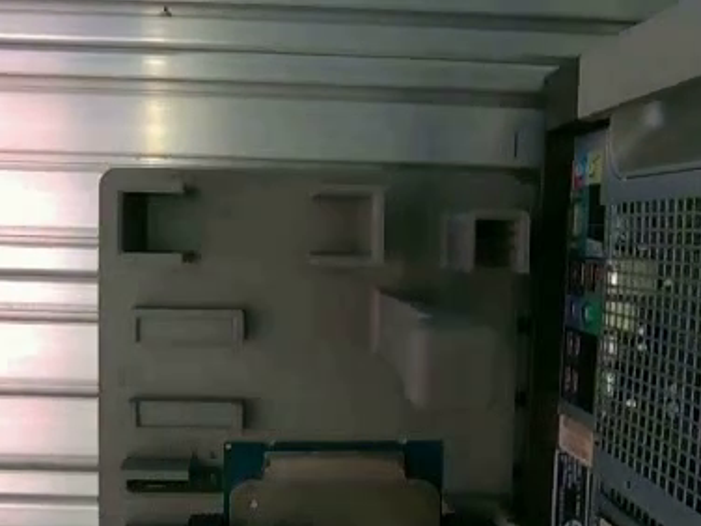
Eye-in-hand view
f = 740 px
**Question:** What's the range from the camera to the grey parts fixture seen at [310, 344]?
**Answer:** Around 38.3cm.

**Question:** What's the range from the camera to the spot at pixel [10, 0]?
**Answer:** Around 36.5cm.

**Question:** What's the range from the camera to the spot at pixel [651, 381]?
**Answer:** Around 30.2cm.

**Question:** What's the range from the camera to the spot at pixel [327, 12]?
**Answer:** Around 38.3cm.

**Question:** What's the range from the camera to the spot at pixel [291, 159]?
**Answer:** Around 38.3cm.

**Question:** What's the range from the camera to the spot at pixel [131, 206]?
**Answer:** Around 34.6cm.

